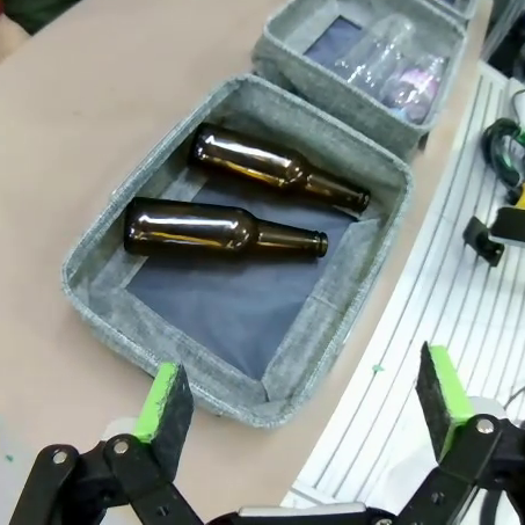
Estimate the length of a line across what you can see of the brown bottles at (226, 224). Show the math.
True size ≈ 4.2 cm
Edges: (226, 206), (226, 253)
Size in the image = 253 - 206 = 47 px
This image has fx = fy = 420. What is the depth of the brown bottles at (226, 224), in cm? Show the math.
Depth = focal length * true size / size in the image = 420 * 4.2 / 47 = 37.5 cm
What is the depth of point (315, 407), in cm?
37.8
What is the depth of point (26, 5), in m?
0.58
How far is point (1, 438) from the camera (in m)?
1.05
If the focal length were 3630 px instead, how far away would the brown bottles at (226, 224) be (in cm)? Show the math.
Depth = focal length * true size / size in the image = 3630 * 4.2 / 47 = 324.4 cm
